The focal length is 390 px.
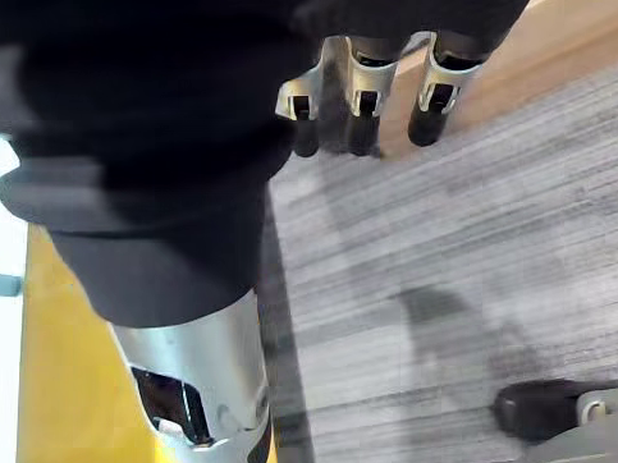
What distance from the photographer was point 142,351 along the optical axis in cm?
6.0

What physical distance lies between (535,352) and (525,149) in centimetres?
30.4

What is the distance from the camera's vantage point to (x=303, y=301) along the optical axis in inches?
28.40

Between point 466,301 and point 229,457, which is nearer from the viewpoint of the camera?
point 229,457

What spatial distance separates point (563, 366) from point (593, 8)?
1.465 ft

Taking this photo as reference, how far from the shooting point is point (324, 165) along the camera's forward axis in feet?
2.546

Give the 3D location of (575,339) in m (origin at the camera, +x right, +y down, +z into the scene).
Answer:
(0.354, 0.144, 0.511)

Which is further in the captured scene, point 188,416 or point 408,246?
point 408,246

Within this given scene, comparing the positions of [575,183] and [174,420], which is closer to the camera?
[174,420]

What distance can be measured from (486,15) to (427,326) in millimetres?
583

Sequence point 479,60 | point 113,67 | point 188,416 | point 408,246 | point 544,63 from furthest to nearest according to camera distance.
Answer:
point 408,246 > point 544,63 > point 479,60 > point 188,416 > point 113,67

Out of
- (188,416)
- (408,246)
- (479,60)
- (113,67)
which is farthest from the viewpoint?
(408,246)

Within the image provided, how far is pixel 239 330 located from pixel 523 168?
0.640 m

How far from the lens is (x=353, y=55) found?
139 millimetres

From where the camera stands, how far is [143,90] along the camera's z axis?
4.5cm

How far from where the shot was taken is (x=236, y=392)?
67 millimetres

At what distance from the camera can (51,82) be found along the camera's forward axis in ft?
0.139

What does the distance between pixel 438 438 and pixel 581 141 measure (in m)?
0.482

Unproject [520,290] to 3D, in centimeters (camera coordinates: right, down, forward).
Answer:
(30.4, 8.6, 55.5)

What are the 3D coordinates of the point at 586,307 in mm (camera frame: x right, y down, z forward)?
(371, 102, 514)

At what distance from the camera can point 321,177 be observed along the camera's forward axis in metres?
0.771

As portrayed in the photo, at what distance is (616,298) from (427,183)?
306 millimetres

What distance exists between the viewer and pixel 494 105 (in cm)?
58.4
